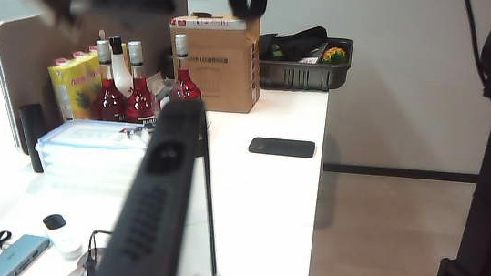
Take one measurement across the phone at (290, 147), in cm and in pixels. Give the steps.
Actual size ~ 16.3 cm
Edge pixels: (250, 144), (314, 150)
Size in the image = sqrt((314 - 250)**2 + (150 - 144)**2) = 64 px
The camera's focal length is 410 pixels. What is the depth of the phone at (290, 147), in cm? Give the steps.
Distance from the camera = focal length * actual size / size in the image = 410 * 16.3 / 64 = 104.4 cm
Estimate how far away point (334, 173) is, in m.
2.370
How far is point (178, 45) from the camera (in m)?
1.064
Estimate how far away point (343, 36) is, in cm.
207.2
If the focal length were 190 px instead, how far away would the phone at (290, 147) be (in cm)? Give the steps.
Distance from the camera = focal length * actual size / size in the image = 190 * 16.3 / 64 = 48.4 cm
